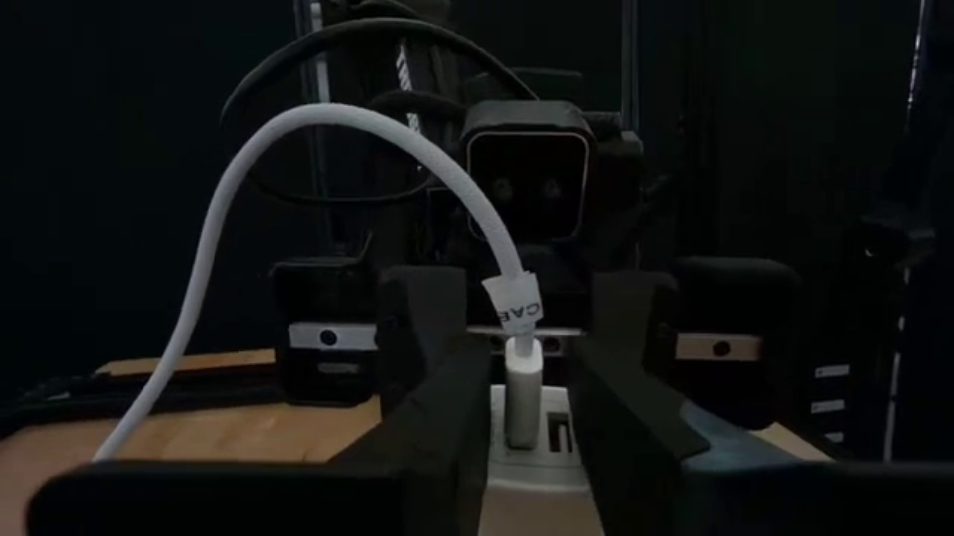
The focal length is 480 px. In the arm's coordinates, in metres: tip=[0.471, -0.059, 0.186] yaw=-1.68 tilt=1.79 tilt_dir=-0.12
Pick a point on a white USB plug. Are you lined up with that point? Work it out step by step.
White USB plug: at (520, 390)
Going straight down, the gripper lands at: (525, 357)
Offset right in the image ≈ -0.002 m
Offset up in the image ≈ -0.009 m
Image right, in the arm's axes = (cos(yaw), sin(yaw)) = (cos(-1.68), sin(-1.68)) = (-0.109, -0.994)
Image up, in the arm's axes = (-sin(yaw), cos(yaw)) = (0.994, -0.109)
Move = offset right * image right + offset up * image up = -0.002 * (-0.109, -0.994) + (-0.009) * (0.994, -0.109) = (-0.009, 0.003) m
Goal = tip + move = (0.471, -0.059) + (-0.009, 0.003) = (0.462, -0.056) m
Length of the move = sqrt((-0.009)^2 + 0.003^2) = 0.009 m
Lined up (within 0.02 m)? 0.009 < 0.02, so yes
